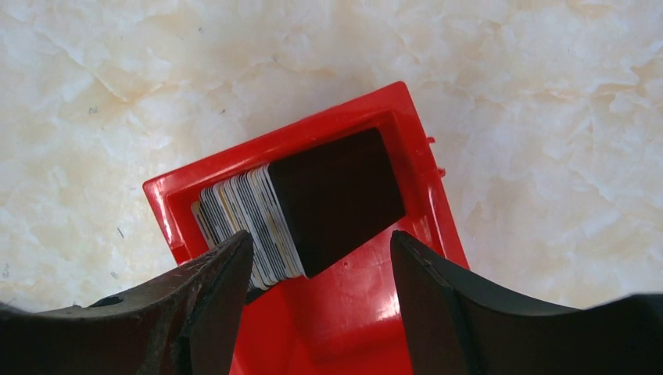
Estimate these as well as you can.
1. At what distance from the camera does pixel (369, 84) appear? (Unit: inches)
8.3 in.
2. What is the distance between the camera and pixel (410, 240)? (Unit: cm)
12.8 cm.
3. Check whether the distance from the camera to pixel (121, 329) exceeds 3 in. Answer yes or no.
No.
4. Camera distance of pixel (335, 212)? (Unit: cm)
15.7 cm.
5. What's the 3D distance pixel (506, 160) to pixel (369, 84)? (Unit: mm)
99 mm.
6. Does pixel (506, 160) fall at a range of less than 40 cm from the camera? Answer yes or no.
Yes.
